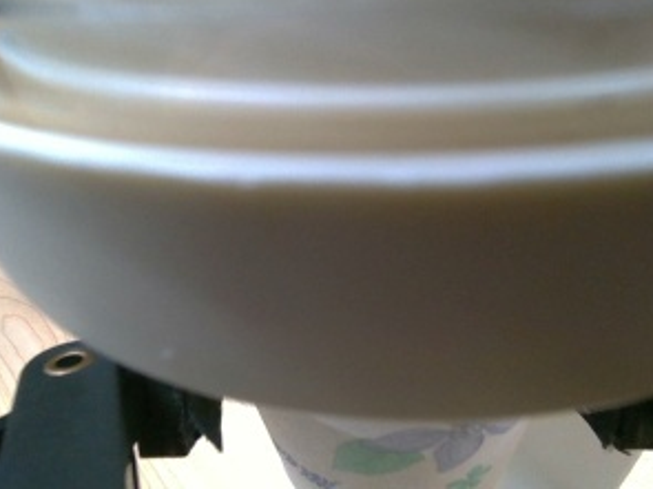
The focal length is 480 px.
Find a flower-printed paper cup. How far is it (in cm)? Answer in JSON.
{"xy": [344, 452], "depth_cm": 7.6}
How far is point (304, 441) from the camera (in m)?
0.079
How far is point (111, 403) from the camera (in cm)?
6.1
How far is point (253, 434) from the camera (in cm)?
19.8
